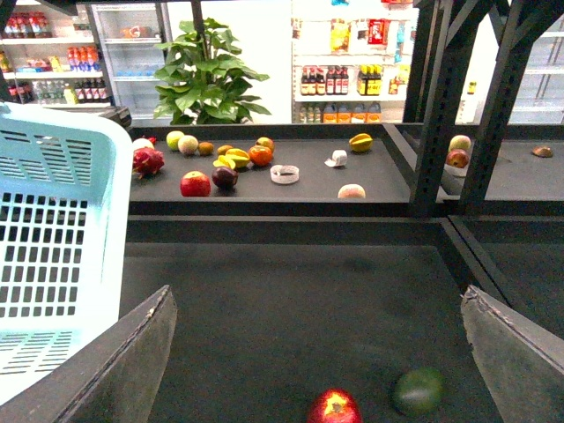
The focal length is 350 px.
### I want to know how far the surface at (399, 129) is from the surface at (248, 286). Answer in cm. Use a full sentence.
The surface at (399, 129) and the surface at (248, 286) sit about 111.7 cm from each other.

### I want to know how far the surface at (486, 228) is from the surface at (195, 345). Answer in cm. Use a full sentence.
The surface at (486, 228) and the surface at (195, 345) sit about 74.0 cm from each other.

### I want to know how far the surface at (488, 109) is from the surface at (109, 267). Answer in cm. Use a full sentence.
The surface at (488, 109) and the surface at (109, 267) sit about 82.4 cm from each other.

### Depth-wise, the surface at (109, 267) or the surface at (488, 109): which comes first? Use a full sentence.
Of the surface at (109, 267) and the surface at (488, 109), the shallower in depth is the surface at (109, 267).

